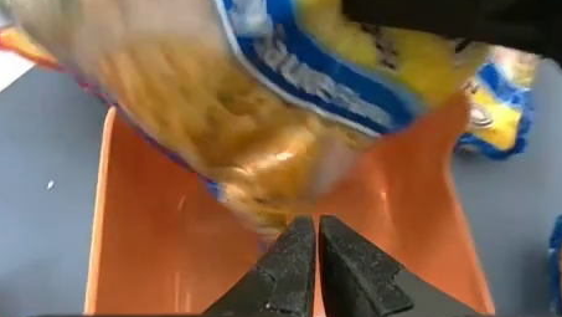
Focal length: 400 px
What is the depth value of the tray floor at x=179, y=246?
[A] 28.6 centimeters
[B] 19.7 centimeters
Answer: [B] 19.7 centimeters
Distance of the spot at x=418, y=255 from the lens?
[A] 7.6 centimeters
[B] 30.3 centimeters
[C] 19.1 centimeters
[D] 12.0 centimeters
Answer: [C] 19.1 centimeters
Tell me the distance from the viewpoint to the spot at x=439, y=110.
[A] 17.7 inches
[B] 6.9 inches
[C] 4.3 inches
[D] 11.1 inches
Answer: [B] 6.9 inches
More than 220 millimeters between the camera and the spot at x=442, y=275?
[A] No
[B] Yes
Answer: [A] No
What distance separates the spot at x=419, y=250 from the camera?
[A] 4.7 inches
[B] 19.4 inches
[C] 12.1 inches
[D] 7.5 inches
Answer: [D] 7.5 inches
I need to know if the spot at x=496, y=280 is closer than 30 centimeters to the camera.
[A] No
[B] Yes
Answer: [B] Yes
